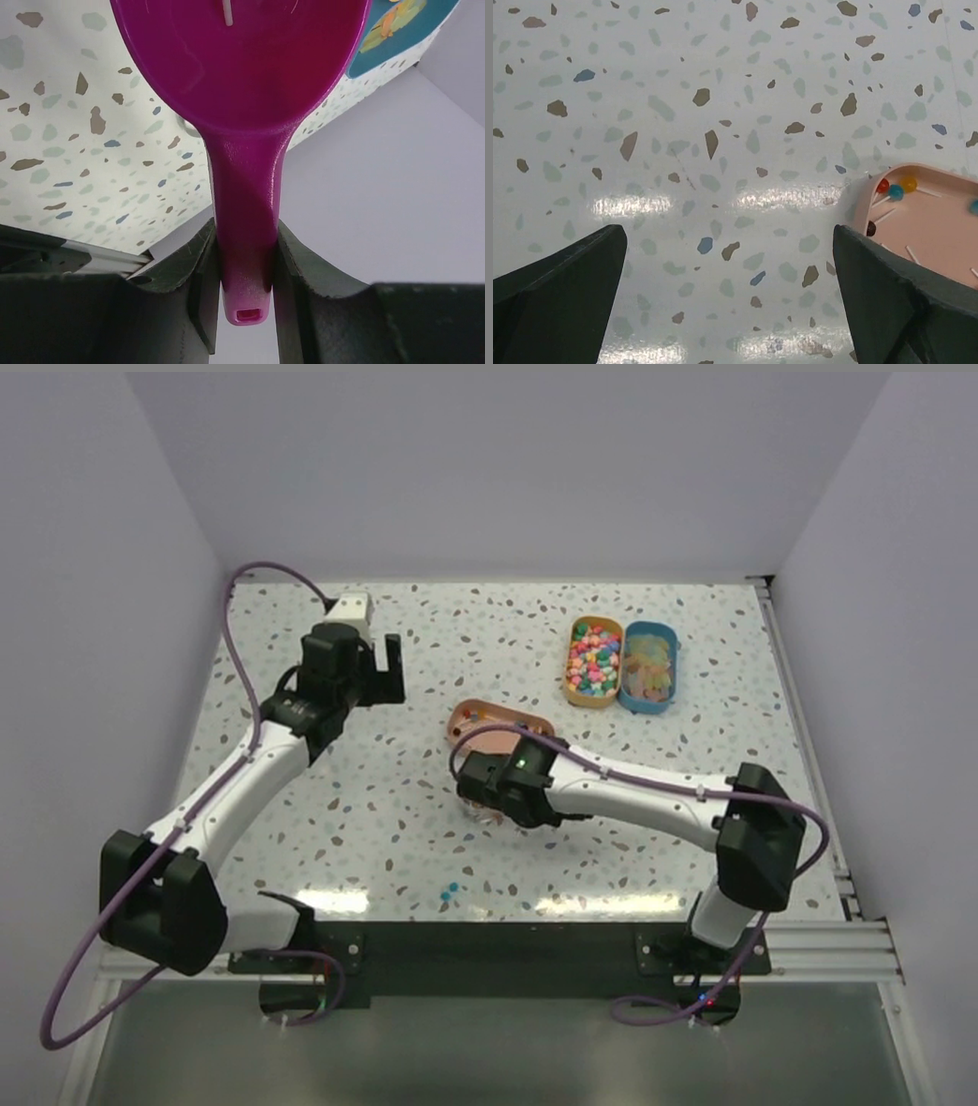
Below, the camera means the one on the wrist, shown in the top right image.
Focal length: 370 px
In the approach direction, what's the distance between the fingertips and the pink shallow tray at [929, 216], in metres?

approximately 0.110 metres

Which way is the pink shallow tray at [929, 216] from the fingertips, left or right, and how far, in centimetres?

right 17.5 centimetres

